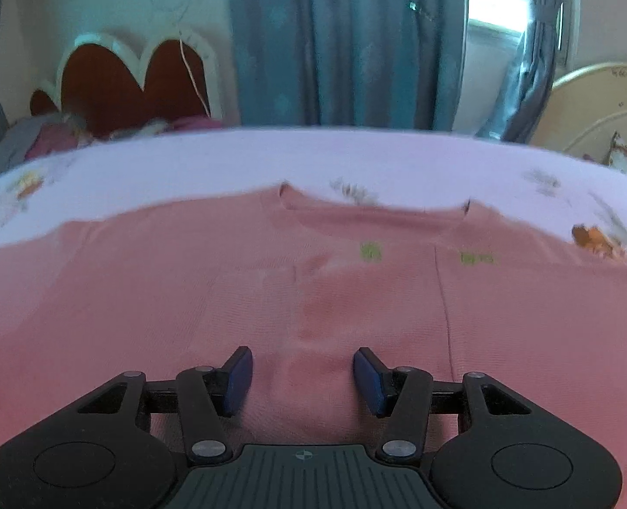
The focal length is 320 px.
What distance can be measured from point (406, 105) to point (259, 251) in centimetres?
109.6

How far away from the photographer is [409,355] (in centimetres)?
15.6

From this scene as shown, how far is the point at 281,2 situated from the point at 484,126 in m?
0.91

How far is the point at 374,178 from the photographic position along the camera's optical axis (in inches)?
12.35

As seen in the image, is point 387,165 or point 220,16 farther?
point 220,16

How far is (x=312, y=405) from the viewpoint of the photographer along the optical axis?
0.445ft

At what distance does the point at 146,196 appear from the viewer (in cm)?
31.7

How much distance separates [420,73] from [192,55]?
0.92m

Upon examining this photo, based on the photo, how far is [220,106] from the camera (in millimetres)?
1294

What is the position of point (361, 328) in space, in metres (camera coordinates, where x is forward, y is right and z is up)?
(0.171, 0.026, -0.040)

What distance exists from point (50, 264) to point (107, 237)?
65 mm

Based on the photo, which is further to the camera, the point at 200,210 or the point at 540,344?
the point at 200,210

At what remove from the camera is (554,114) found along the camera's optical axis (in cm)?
94.7

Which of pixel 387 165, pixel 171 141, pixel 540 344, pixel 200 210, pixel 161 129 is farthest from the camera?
pixel 161 129

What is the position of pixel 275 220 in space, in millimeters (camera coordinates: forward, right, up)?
(257, -30, 28)

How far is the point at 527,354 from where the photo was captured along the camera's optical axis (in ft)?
0.49

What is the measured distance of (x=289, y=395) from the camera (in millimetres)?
139

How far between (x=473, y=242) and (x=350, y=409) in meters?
0.16

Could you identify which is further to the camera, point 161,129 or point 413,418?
point 161,129

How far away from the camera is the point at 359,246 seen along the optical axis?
0.732 ft

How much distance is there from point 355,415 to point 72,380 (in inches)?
6.36

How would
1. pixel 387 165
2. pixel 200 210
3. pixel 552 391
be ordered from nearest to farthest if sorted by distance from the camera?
1. pixel 552 391
2. pixel 200 210
3. pixel 387 165

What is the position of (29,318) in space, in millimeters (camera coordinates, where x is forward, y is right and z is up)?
(170, -214, -44)
